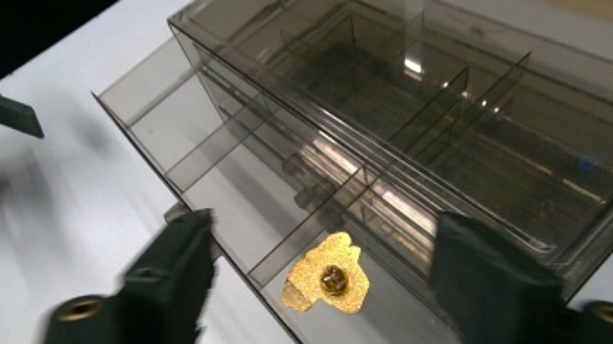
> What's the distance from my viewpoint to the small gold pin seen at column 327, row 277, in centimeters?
About 15.1 cm.
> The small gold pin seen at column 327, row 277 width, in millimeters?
Roughly 29 mm.
